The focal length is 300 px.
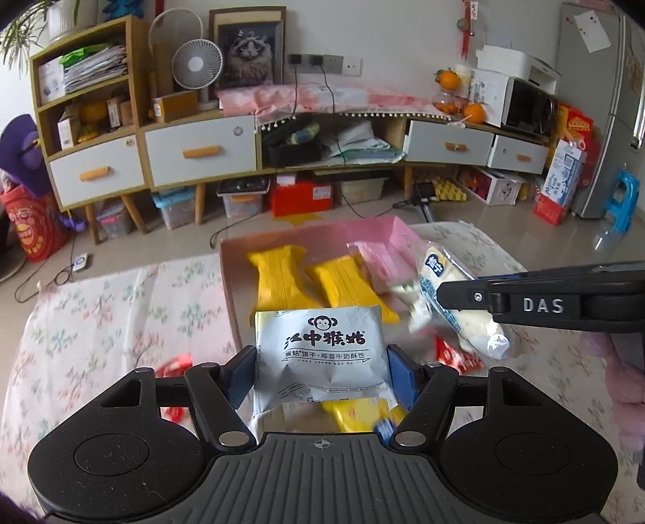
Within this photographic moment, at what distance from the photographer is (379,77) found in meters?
1.106

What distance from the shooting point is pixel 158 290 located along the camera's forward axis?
351 mm

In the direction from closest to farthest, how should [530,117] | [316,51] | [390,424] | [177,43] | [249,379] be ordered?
1. [249,379]
2. [390,424]
3. [177,43]
4. [316,51]
5. [530,117]

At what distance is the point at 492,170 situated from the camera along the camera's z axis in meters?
1.297

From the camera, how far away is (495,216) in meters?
1.287

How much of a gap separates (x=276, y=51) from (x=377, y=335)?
3.937ft

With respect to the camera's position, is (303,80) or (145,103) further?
(303,80)

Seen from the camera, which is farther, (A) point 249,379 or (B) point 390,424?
(B) point 390,424

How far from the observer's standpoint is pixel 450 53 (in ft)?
3.453

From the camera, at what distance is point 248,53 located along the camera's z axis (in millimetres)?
882

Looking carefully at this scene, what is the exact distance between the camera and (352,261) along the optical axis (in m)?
0.332

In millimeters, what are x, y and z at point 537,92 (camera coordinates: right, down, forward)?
(1038, -901, 968)

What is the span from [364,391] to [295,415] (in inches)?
5.40

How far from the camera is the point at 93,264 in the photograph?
86.2cm

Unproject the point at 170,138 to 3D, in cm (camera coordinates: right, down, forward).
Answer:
(-48.5, -44.5, 79.0)

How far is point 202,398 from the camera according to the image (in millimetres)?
77

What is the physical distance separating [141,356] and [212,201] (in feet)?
3.063

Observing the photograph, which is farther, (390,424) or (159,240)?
(159,240)

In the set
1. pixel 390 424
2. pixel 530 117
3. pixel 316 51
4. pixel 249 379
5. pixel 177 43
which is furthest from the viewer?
pixel 530 117

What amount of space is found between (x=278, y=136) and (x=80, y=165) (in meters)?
0.706

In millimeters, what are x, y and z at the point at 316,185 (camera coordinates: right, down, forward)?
(-26, -347, 1085)

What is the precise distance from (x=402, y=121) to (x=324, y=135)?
30.1cm

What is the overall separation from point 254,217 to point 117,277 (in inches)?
30.76
